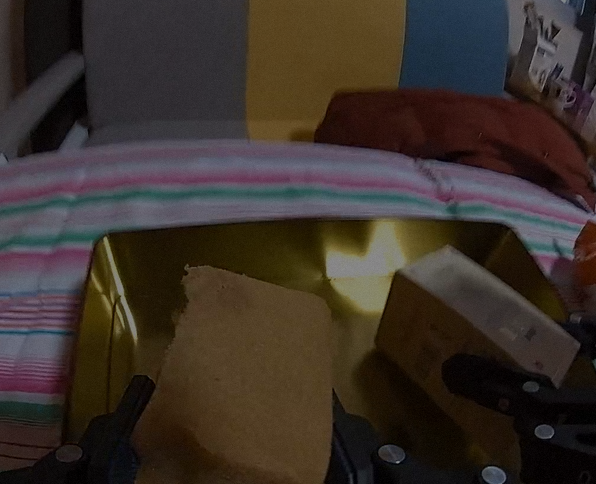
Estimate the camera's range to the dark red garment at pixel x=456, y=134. 45.1 cm.
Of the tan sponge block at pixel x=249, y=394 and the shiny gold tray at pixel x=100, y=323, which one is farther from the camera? The shiny gold tray.
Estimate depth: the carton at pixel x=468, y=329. 14.4 cm.
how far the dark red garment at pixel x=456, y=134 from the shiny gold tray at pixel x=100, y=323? 47.2 cm.
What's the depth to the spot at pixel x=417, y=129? 49.8 cm.
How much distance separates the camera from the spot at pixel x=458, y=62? 83.7 cm.
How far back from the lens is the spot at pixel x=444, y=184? 36.8 cm.
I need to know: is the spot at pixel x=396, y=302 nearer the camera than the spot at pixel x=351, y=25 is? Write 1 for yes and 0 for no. 1
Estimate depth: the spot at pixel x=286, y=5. 69.8 cm.
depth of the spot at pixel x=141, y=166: 30.3 cm.
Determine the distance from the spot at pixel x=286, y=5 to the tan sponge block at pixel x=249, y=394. 84.0 cm.
